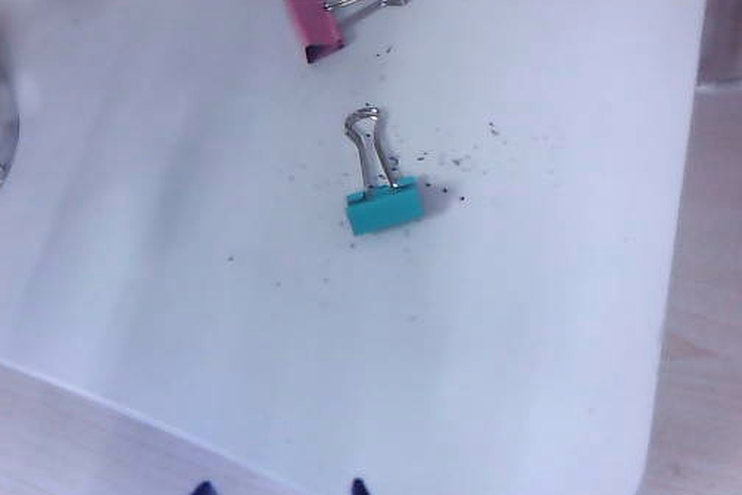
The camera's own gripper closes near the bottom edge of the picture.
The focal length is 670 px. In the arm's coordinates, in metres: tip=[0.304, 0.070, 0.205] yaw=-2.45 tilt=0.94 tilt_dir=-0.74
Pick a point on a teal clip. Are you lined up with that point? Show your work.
Teal clip: at (379, 208)
Going straight down, the gripper lands at: (402, 492)
Offset right in the picture ≈ -0.004 m
Offset up in the picture ≈ 0.091 m
Picture right, in the arm's axes = (cos(yaw), sin(yaw)) = (cos(-2.45), sin(-2.45)) = (-0.770, -0.638)
Picture up, in the arm's axes = (-sin(yaw), cos(yaw)) = (0.638, -0.770)
Move = offset right × picture right + offset up × picture up = -0.004 × (-0.770, -0.638) + 0.091 × (0.638, -0.770) = (0.061, -0.068) m
New position = tip + move = (0.304, 0.070) + (0.061, -0.068) = (0.365, 0.002) m
Length of the move = √(0.061² + (-0.068)²) = 0.091 m
Lined up (within 0.02 m)? 0.091 ≥ 0.02, so no
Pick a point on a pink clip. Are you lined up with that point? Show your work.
Pink clip: at (309, 11)
Going straight down, the gripper lands at: (402, 492)
Offset right in the picture ≈ -0.032 m
Offset up in the picture ≈ 0.175 m
Picture right, in the arm's axes = (cos(yaw), sin(yaw)) = (cos(-2.45), sin(-2.45)) = (-0.770, -0.638)
Picture up, in the arm's axes = (-sin(yaw), cos(yaw)) = (0.638, -0.770)
Move = offset right × picture right + offset up × picture up = -0.032 × (-0.770, -0.638) + 0.175 × (0.638, -0.770) = (0.136, -0.114) m
New position = tip + move = (0.304, 0.070) + (0.136, -0.114) = (0.440, -0.044) m
Length of the move = √(0.136² + (-0.114)²) = 0.177 m
Lined up (within 0.02 m)? 0.177 ≥ 0.02, so no
